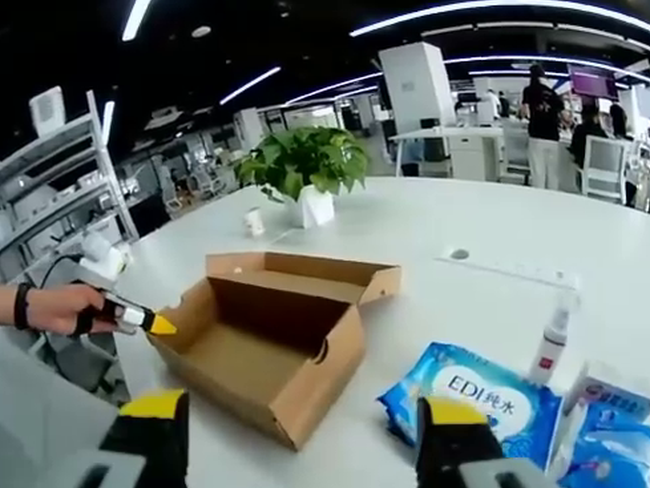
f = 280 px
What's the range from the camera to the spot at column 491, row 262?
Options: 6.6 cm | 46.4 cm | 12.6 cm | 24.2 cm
46.4 cm

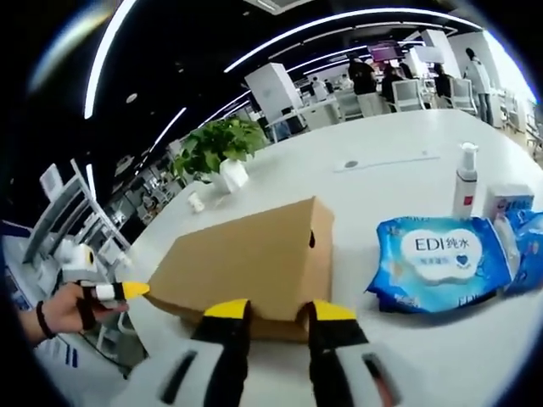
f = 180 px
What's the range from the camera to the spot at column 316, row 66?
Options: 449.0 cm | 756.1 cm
449.0 cm

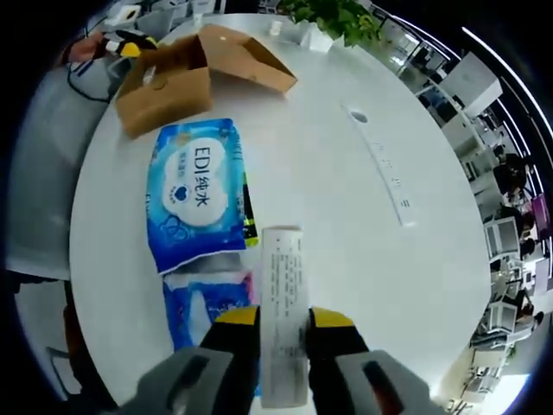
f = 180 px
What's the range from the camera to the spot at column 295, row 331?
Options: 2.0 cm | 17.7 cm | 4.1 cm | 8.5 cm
8.5 cm

